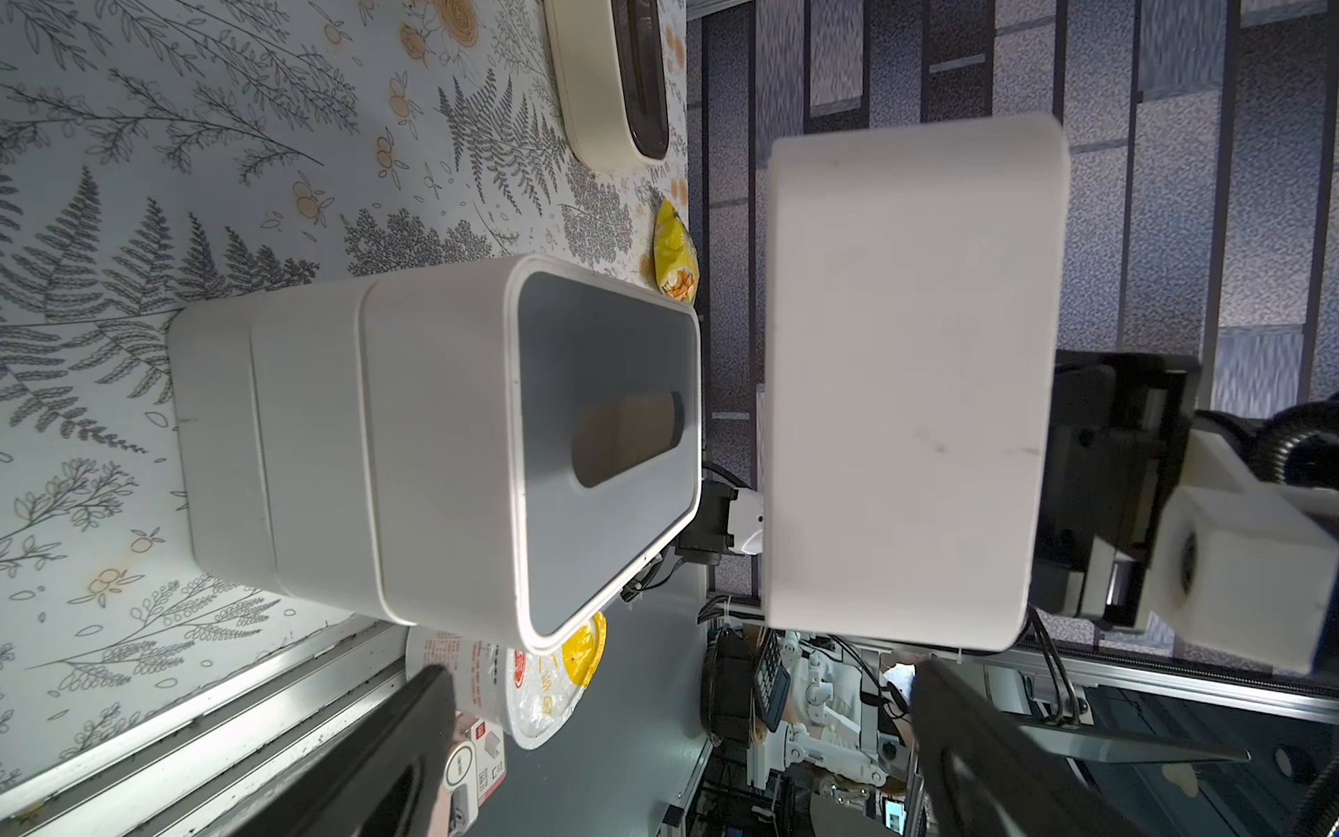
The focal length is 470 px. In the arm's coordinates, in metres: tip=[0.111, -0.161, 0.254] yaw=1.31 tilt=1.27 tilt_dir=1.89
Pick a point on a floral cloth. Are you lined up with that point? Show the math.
Floral cloth: at (183, 145)
Where the gripper would land, going straight down: (90, 580)
Gap right in the picture ≈ 0.012 m
Gap up in the picture ≈ 0.168 m
Picture right, in the arm's axes = (cos(yaw), sin(yaw)) = (cos(1.31), sin(1.31)) = (0.258, 0.966)
Picture up, in the arm's axes = (-sin(yaw), cos(yaw)) = (-0.966, 0.258)
Move = gap right × picture right + gap up × picture up = 0.012 × (0.258, 0.966) + 0.168 × (-0.966, 0.258) = (-0.159, 0.055) m
Target = tip + move = (0.111, -0.161) + (-0.159, 0.055) = (-0.048, -0.106) m
Distance to move = √((-0.159)² + 0.055²) = 0.168 m
Lined up (within 0.02 m)? 0.168 ≥ 0.02, so no
